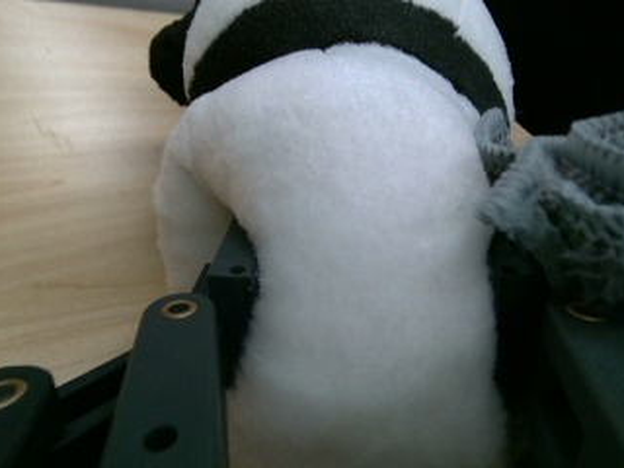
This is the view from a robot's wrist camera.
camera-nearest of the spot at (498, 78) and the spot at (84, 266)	spot at (498, 78)
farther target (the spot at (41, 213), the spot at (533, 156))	spot at (41, 213)
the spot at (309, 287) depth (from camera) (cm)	7.7
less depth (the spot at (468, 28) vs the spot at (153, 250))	spot at (468, 28)
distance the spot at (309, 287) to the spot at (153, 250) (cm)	15.0
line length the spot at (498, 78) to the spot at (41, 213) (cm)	19.8
